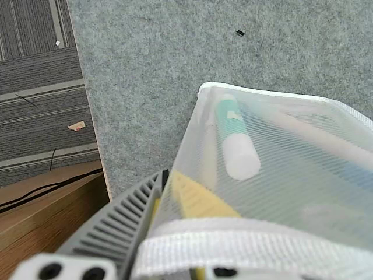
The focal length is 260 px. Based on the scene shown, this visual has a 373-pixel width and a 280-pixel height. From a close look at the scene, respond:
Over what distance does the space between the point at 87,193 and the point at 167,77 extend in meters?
0.295

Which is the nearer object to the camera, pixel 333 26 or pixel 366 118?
pixel 366 118

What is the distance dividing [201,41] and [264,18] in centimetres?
6.2

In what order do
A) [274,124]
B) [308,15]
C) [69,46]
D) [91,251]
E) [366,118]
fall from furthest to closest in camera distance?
[69,46]
[308,15]
[366,118]
[274,124]
[91,251]

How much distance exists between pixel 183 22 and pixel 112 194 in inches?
6.87

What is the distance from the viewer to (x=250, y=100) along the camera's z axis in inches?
8.62

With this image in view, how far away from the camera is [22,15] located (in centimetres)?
106.2

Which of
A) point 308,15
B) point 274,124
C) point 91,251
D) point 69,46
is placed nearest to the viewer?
point 91,251

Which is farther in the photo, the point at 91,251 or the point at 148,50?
the point at 148,50

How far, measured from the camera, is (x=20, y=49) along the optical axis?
1.077 metres

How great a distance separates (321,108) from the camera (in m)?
0.218

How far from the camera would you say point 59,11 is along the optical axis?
3.454 ft

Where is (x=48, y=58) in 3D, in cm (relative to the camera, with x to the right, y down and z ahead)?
(-53.0, -31.5, 107.6)

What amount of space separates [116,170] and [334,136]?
0.186 meters

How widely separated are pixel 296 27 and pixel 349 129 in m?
0.111

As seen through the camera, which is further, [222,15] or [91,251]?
[222,15]

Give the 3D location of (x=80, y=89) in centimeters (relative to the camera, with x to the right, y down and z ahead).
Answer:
(-40.5, -19.4, 107.9)

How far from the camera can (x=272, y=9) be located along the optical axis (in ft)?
0.808

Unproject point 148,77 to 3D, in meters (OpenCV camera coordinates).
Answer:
(-0.029, -0.056, 0.251)

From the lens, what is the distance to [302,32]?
0.812 ft

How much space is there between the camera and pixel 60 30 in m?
1.060

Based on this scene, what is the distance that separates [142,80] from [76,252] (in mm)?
203

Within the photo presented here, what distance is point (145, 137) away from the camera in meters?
0.253
